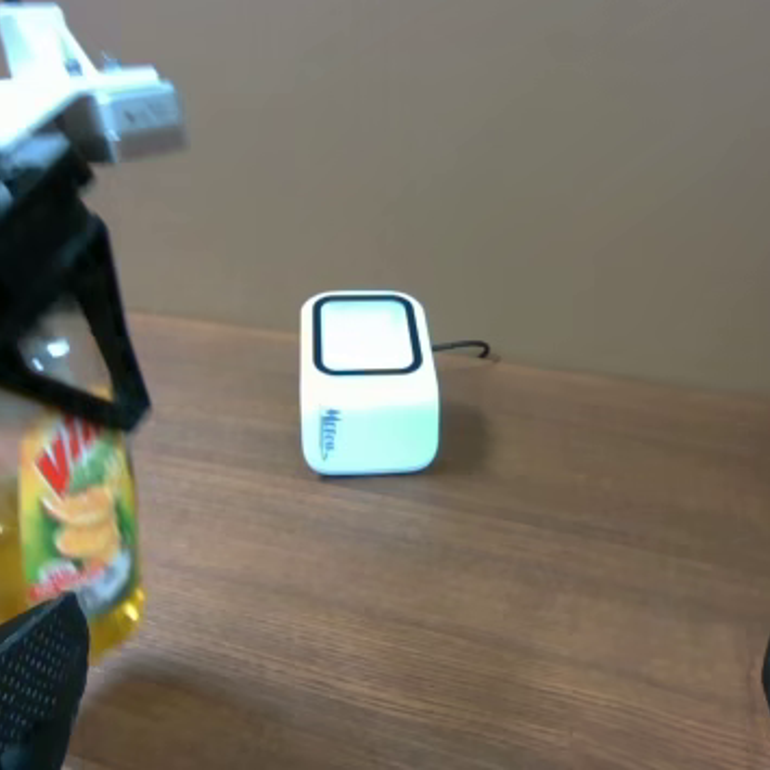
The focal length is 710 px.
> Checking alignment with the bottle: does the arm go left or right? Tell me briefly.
left
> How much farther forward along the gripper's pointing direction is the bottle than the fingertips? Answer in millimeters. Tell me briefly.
Estimated 129 mm.
